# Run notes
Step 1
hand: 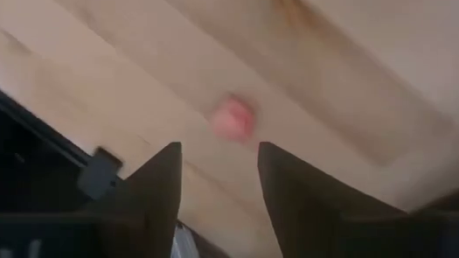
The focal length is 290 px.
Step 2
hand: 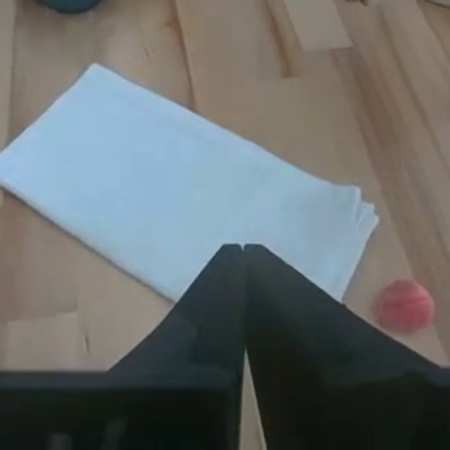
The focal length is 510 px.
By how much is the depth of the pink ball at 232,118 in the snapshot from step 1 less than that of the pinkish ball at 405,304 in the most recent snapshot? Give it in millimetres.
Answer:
80 mm
